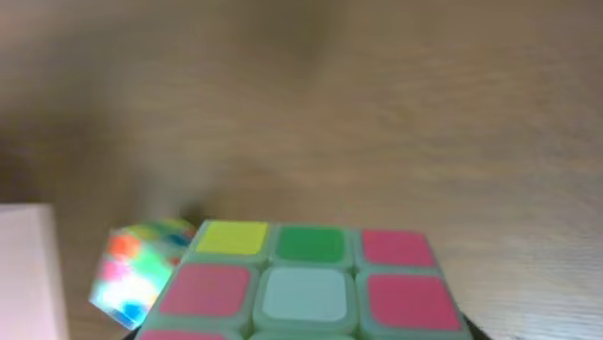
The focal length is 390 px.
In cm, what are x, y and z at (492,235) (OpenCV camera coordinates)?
(10.9, 3.8, 22.4)

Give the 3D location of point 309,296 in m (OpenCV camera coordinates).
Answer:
(0.001, 0.025, 0.075)

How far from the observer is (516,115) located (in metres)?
0.215

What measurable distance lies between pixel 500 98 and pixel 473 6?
53 mm

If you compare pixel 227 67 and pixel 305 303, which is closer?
pixel 305 303

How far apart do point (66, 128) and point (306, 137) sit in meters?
0.219

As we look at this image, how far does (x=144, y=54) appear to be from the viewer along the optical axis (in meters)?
0.294

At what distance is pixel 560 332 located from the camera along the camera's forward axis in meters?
0.216

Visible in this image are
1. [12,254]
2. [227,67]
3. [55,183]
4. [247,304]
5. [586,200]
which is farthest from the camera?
[55,183]

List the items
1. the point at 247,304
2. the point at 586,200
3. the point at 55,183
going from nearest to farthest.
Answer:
the point at 247,304 < the point at 586,200 < the point at 55,183

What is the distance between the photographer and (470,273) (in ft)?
0.751

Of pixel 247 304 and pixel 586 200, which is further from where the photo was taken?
pixel 586 200

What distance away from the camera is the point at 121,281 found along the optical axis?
9.66 inches

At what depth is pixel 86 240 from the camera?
0.332m

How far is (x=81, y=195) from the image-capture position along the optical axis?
0.329 metres

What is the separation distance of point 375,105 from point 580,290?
0.152 m

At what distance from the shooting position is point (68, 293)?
0.347m

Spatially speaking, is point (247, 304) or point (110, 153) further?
point (110, 153)

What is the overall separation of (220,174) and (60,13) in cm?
19.9

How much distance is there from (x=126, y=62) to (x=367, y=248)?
27.9cm

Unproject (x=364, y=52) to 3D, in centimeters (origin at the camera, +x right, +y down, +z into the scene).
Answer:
(3.8, -7.2, 23.9)

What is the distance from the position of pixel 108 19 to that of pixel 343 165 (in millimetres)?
220

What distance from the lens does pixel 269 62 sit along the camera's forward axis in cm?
26.1
